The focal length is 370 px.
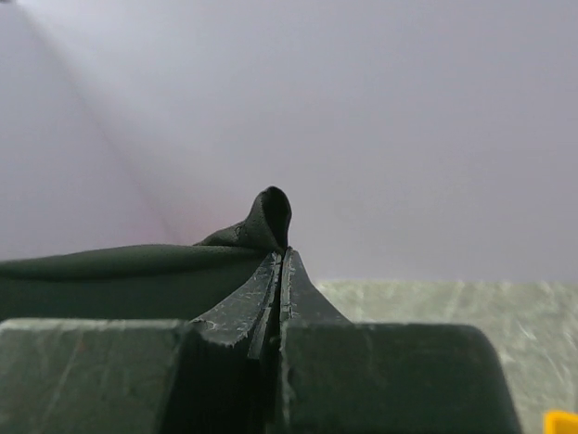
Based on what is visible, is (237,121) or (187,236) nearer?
(237,121)

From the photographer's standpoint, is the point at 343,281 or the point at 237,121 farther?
the point at 343,281

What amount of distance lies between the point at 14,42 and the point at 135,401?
106.1 centimetres

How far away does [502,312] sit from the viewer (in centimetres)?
72.6

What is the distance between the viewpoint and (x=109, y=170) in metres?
0.99

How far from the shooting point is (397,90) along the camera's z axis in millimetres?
635

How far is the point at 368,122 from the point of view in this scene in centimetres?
69.2

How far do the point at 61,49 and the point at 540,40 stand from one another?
3.212 feet

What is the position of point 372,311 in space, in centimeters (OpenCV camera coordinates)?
(19.5, 22.0, 84.9)

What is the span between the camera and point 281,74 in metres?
0.70

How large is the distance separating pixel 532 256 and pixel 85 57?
3.544ft

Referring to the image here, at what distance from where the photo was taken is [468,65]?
568 millimetres

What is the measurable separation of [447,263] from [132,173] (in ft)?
2.88

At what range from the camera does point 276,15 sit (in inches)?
25.05

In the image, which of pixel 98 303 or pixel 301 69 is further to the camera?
pixel 301 69

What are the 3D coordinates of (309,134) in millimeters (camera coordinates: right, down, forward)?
(43, -172, 755)

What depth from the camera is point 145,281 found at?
252mm

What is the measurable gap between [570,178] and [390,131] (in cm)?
31.8

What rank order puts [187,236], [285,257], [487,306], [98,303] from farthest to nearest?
[187,236]
[487,306]
[98,303]
[285,257]

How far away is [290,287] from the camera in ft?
0.33

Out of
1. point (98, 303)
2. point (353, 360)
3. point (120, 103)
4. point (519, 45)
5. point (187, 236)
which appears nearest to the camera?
point (353, 360)

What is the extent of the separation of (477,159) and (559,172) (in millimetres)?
134

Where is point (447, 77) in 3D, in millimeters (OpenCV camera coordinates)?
(262, -231, 591)
